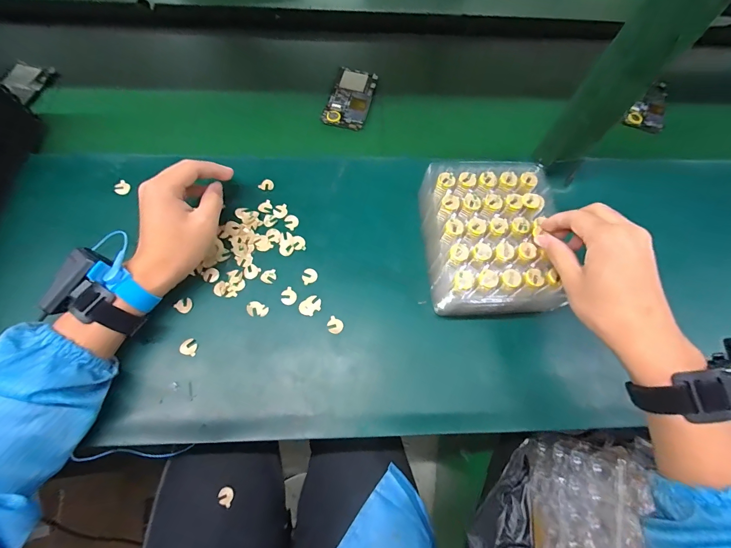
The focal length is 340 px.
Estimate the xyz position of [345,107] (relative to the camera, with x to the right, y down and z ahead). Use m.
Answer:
(-0.031, -0.262, 0.534)

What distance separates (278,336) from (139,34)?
63.4cm

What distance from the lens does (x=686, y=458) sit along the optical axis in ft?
0.813

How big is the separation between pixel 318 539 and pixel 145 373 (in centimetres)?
31.9

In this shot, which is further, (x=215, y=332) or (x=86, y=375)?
(x=215, y=332)

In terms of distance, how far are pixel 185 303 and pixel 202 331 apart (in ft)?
0.134

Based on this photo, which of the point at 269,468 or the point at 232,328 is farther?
the point at 269,468

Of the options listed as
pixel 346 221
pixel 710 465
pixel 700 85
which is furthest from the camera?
pixel 700 85

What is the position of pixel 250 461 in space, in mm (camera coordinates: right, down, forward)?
(-158, 257, 466)

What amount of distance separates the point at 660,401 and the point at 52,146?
79.5 centimetres

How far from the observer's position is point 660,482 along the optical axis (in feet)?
0.883

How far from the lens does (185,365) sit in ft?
1.215

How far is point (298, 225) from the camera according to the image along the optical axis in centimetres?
44.1

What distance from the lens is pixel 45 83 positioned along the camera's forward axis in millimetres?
531

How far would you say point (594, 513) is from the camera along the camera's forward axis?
0.447m

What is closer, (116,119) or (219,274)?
(219,274)

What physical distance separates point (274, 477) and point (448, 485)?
2.154 feet

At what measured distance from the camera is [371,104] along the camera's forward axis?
0.540 metres

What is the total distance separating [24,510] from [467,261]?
1.528 feet

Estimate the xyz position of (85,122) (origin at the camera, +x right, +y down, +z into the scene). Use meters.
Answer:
(-0.437, -0.236, 0.529)

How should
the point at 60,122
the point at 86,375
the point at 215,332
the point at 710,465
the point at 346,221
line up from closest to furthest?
1. the point at 710,465
2. the point at 86,375
3. the point at 215,332
4. the point at 346,221
5. the point at 60,122

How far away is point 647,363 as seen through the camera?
0.266 m

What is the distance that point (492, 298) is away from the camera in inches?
14.30
